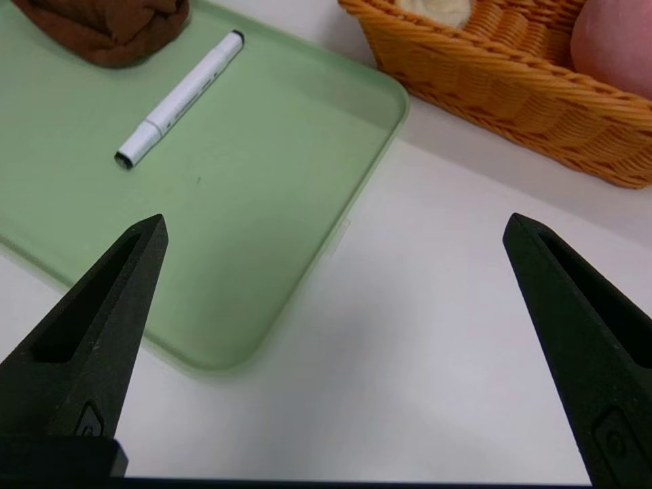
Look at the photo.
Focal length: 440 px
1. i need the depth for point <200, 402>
253 mm
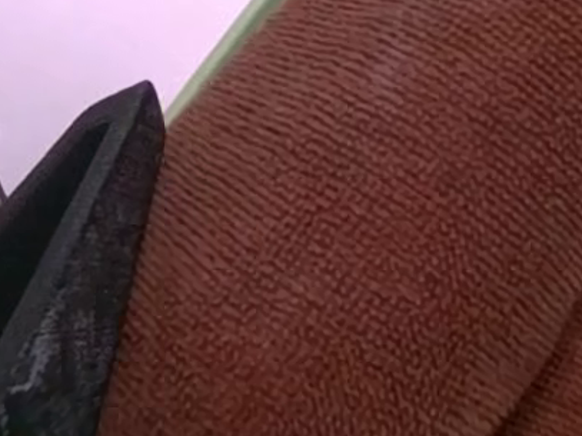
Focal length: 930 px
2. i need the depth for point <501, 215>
106 mm
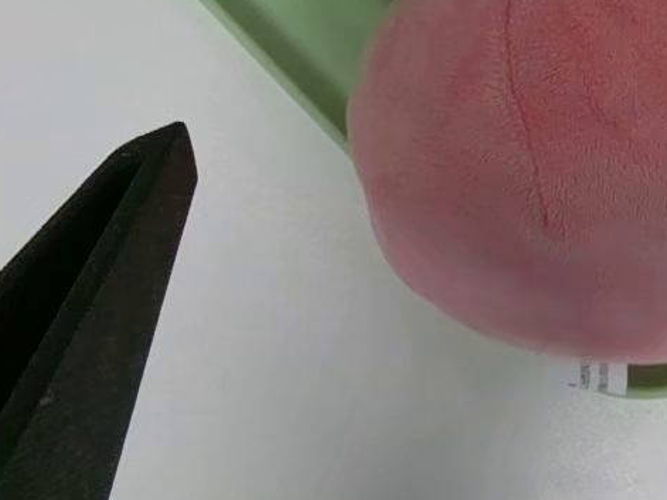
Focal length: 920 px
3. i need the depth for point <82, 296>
91 mm
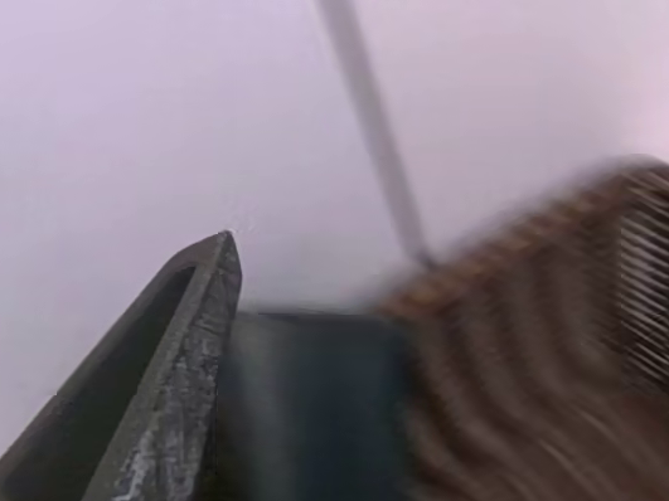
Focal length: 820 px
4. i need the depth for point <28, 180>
237 mm
